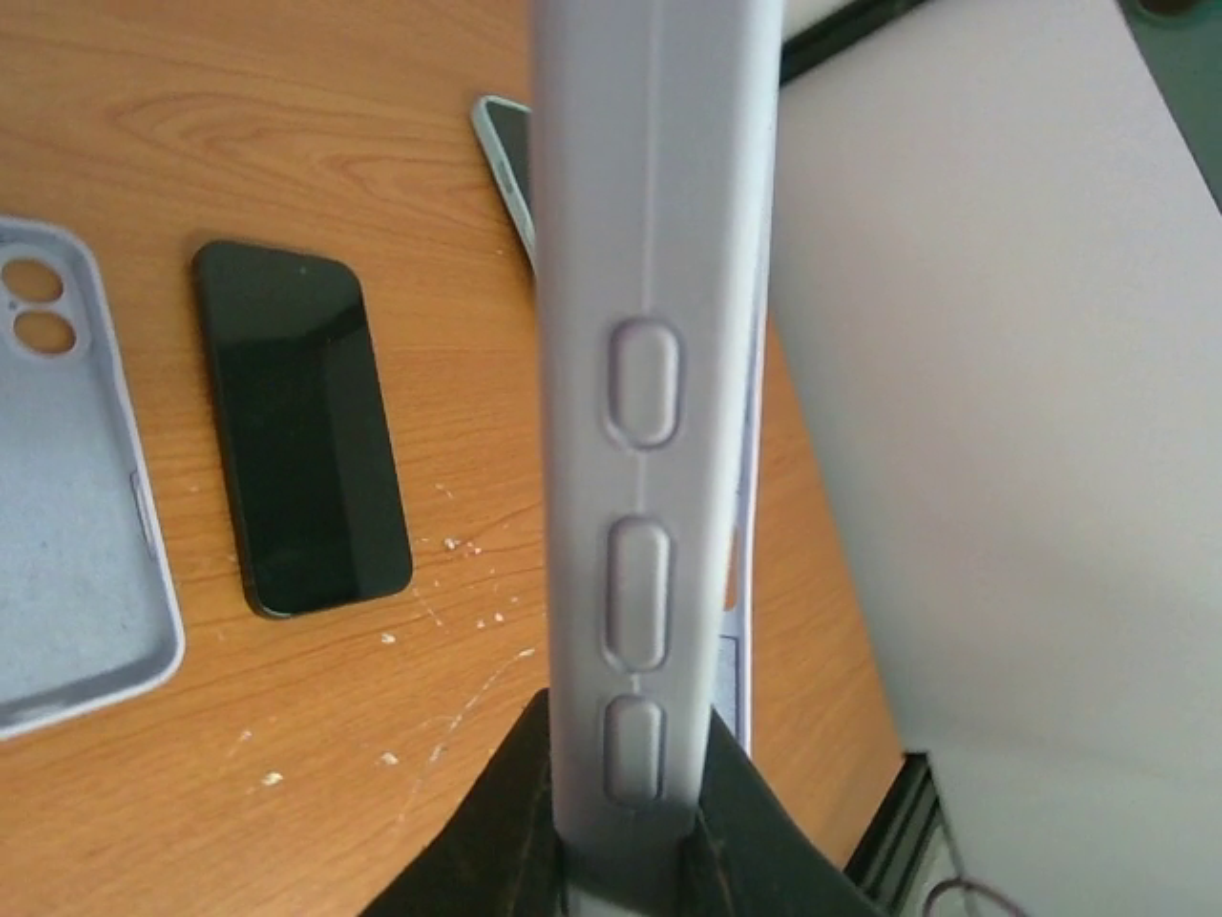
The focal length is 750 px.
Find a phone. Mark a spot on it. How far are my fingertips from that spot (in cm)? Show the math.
Where the fingertips would meet: pixel (615, 734), depth ~ 9.5 cm
Phone: pixel (316, 507), depth ~ 29.0 cm
Forward = object depth - fingertip depth = 29.0 - 9.5 = 19.5 cm
Right of the fingertips ~ -11.4 cm
Down from the fingertips ~ -1.7 cm
Distance = sqrt(forward**2 + right**2 + down**2) = sqrt(19.5**2 + (-11.4)**2 + (-1.7)**2) = 22.7 cm
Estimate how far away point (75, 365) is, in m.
0.239
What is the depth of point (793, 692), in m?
0.579
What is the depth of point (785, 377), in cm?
74.2
